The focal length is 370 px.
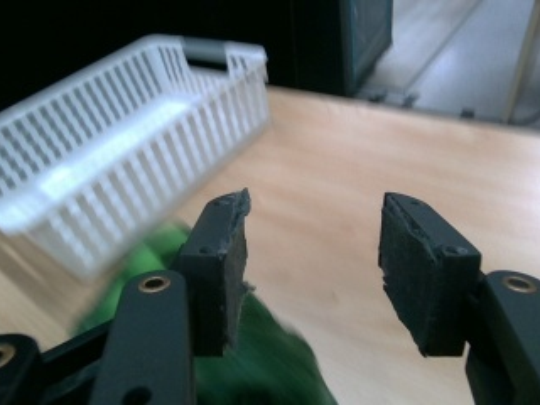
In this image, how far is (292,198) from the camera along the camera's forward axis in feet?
1.117

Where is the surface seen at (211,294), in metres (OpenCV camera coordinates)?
(-0.012, 0.019, 0.076)

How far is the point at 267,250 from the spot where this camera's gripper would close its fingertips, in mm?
194

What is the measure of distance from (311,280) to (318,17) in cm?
122.7

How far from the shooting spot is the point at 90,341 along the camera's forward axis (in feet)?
0.223

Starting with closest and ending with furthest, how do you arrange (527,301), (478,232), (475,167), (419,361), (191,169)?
(527,301), (419,361), (478,232), (475,167), (191,169)

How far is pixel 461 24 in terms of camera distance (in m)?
1.928

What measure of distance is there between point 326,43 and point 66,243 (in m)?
1.249

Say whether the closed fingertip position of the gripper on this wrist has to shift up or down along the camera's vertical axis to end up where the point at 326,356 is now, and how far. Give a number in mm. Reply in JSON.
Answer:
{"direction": "down", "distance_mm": 91}

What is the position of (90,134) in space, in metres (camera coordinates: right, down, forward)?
(-0.228, -0.087, 0.475)

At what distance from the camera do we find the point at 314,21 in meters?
1.278

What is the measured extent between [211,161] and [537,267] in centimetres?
29.5

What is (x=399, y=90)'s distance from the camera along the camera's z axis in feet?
5.155

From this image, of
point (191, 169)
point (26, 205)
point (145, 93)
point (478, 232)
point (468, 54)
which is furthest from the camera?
point (468, 54)

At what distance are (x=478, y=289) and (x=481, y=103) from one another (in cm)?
159.1

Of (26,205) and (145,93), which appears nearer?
(26,205)

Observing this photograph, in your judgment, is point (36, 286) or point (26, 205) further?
point (26, 205)

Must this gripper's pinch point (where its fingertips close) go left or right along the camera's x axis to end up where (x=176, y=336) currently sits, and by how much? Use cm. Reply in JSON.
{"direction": "left", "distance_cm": 2.8}

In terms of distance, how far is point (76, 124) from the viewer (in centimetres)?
46.0

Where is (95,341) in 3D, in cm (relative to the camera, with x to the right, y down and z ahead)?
(-3.2, 2.6, 6.9)

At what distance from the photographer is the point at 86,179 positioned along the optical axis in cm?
28.4

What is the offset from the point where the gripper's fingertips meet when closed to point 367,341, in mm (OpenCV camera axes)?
(49, 82, 119)

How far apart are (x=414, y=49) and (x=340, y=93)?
26.98 inches

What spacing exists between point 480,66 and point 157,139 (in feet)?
5.649

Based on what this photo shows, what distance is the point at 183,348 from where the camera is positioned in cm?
5.7

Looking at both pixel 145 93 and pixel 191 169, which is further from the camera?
pixel 145 93

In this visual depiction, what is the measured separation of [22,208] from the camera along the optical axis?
41.2cm
